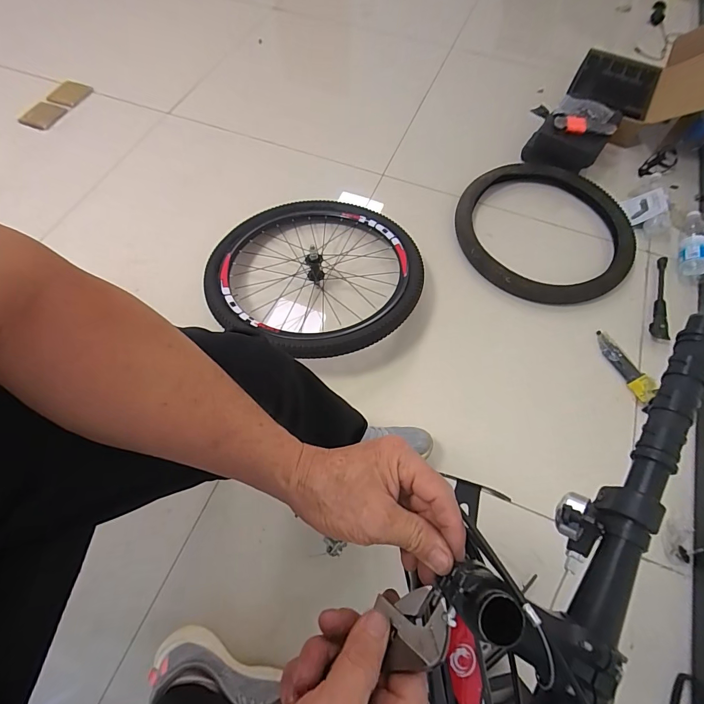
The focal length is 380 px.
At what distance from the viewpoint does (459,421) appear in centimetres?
89.2

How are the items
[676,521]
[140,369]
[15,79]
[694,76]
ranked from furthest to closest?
1. [15,79]
2. [694,76]
3. [676,521]
4. [140,369]

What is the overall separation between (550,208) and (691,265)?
382 mm

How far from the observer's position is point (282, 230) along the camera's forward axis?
108.4cm

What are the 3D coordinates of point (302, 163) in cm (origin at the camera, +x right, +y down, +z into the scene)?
(-17.0, -65.7, 131.0)

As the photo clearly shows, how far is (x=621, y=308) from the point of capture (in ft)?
3.105

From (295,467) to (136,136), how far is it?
5.019 ft

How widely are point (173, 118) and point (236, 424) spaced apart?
1452 millimetres

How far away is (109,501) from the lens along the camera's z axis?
13.74 inches

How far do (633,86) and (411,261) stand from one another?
3.547 ft

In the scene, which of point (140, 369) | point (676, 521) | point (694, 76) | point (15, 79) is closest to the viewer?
point (140, 369)

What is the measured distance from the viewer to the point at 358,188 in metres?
1.267

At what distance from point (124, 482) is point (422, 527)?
27.6cm

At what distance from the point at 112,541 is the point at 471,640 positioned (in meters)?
0.709

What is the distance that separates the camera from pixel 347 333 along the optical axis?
81.8 cm

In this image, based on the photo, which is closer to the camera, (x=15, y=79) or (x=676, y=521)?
(x=676, y=521)

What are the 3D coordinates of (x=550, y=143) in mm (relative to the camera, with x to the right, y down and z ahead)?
(581, -610, 1090)

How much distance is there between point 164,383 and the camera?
0.254 meters

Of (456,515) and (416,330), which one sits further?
(416,330)

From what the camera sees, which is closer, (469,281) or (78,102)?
(469,281)

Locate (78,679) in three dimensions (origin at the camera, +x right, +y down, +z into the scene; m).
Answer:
(-0.465, 0.558, 0.650)

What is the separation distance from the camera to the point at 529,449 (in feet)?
2.842

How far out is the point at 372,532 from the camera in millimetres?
255
